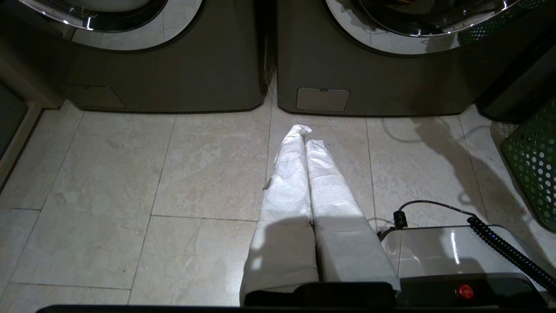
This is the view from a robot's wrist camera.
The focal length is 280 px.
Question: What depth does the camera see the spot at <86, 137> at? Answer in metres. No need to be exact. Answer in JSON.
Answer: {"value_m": 1.06}

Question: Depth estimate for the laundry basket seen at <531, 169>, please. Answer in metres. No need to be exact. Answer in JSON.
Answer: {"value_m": 0.86}

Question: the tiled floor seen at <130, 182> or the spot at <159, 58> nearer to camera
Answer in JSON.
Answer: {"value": "spot at <159, 58>"}

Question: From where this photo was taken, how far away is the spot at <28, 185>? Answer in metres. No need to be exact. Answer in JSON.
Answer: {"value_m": 0.99}

